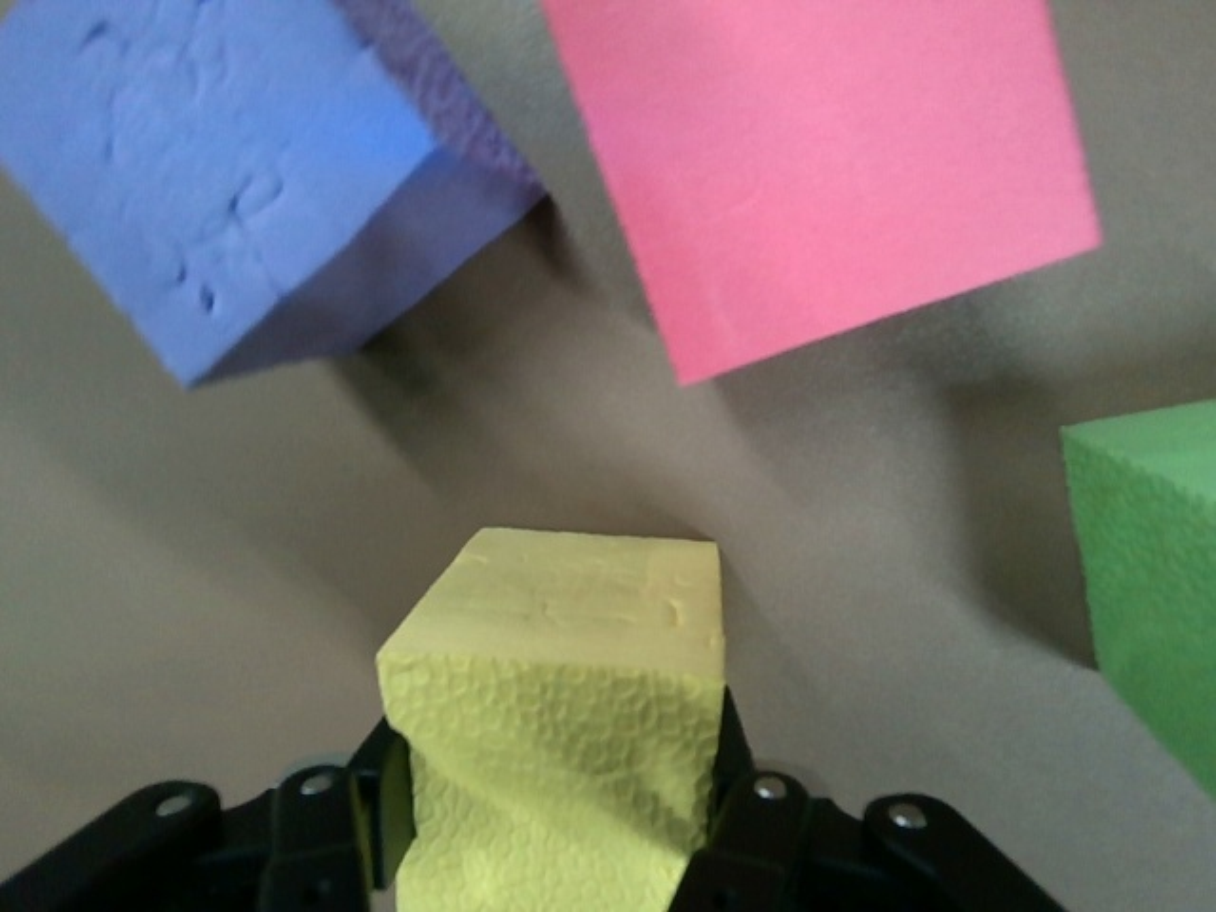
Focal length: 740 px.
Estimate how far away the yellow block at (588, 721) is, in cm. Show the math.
Physical size ≈ 5.7 cm
Edge pixels: (390, 721), (719, 721)
Size in the image = 719 - 390 = 329 px
Depth = focal length × physical size / size in the image = 740 × 5.7 / 329 = 12.8 cm
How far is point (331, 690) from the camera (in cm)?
20.3
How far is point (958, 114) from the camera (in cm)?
9.4
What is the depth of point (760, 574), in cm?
17.5
